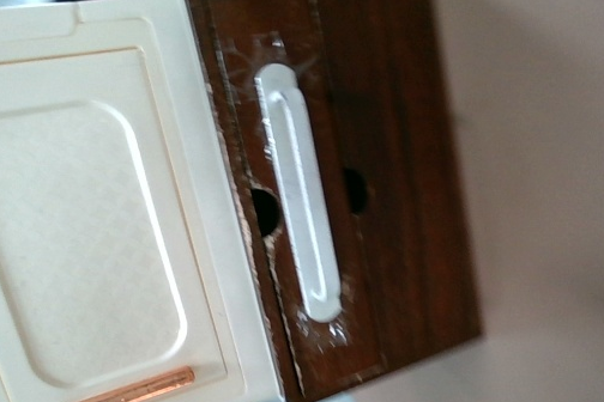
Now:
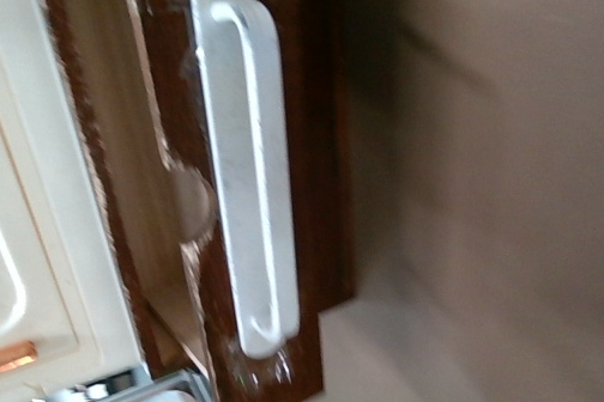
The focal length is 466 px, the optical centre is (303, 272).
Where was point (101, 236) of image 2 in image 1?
[247, 272]
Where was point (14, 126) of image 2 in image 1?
[185, 182]
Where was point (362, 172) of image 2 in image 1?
[480, 205]
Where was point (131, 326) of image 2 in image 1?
[271, 357]
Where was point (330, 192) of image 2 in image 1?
[449, 228]
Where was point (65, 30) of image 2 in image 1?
[224, 106]
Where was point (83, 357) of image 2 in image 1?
[230, 385]
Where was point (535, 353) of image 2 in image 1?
out of view
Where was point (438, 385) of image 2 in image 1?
out of view
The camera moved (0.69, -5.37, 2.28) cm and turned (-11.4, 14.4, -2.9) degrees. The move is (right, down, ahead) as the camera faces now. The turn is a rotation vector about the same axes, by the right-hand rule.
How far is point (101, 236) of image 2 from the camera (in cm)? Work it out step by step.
In image 1: (247, 272)
Lens distortion: small
Corrected for the turn = (247, 272) rotated by (11.4, -14.4, 2.9) degrees = (121, 168)
Parallax in y = 168 - 236 = -68 px
Pixels from centre = 168 - 272 = -104 px
Depth = (focal length · move down - pixels from centre · move ahead) / parallax = (466 · (-5.37) - (-104) · 2.28) / (-68) = (-2502.42 - (-237.12)) / (-68) = -2265.3 / (-68) = 33.3 cm
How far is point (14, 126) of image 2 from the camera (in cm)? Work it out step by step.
In image 1: (185, 182)
Lens distortion: small
Corrected for the turn = (185, 182) rotated by (11.4, -14.4, 2.9) degrees = (44, 54)
Parallax in y = 54 - 126 = -72 px
Pixels from centre = 54 - 272 = -218 px
Depth = (focal length · move down - pixels from centre · move ahead) / parallax = (466 · (-5.37) - (-218) · 2.28) / (-72) = (-2502.42 - (-497.04)) / (-72) = -2005.38 / (-72) = 27.9 cm
